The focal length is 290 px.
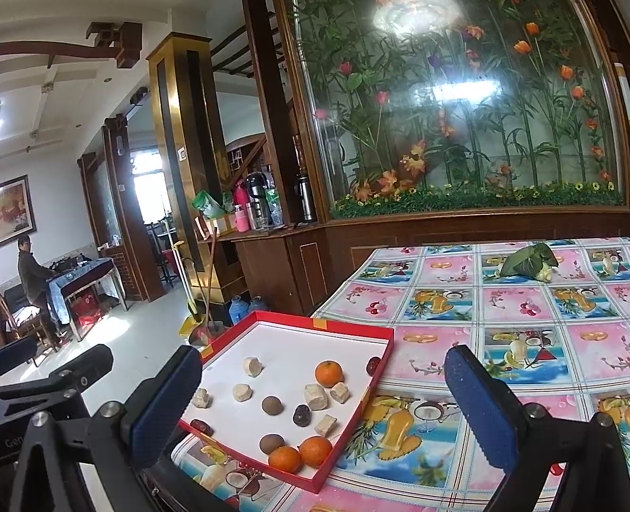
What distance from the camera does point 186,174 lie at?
206.1cm

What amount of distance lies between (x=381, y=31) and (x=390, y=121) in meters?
0.56

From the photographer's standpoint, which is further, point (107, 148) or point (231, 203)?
point (107, 148)

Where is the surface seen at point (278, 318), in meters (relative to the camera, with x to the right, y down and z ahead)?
(-0.066, 0.110, 0.509)

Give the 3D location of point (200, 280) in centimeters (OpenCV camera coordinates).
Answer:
(-95.4, 20.2, 229.9)

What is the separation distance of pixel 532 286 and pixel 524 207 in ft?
3.12

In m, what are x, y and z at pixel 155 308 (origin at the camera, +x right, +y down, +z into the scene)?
(-1.907, 0.614, 3.076)

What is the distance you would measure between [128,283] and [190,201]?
2.31 m

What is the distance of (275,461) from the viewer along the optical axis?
22.3 cm

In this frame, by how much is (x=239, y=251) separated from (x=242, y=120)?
4.25 m

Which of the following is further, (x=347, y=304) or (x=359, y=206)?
(x=359, y=206)

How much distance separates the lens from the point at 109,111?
2662mm

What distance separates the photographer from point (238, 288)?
93.09 inches

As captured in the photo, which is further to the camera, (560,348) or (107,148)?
(107,148)

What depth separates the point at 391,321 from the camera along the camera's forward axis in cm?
48.9

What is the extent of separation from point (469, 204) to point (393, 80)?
0.77m

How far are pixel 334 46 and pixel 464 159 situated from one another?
97.9 cm

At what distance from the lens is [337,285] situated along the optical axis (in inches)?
71.38

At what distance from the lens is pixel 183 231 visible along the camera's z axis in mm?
2278

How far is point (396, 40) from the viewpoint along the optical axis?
1212mm

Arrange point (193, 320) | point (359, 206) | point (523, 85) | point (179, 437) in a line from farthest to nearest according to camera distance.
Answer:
point (193, 320) > point (359, 206) > point (523, 85) > point (179, 437)

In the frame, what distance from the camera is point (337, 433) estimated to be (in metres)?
0.27

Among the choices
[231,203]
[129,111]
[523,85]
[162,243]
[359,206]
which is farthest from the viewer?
[162,243]
